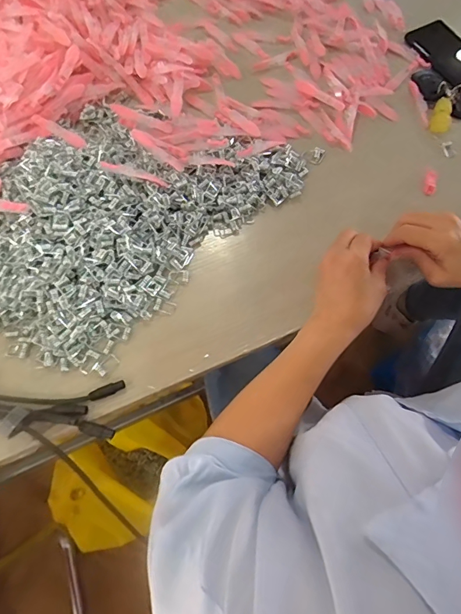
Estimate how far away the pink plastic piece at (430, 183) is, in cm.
49.3
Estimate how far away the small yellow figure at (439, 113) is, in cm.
53.6
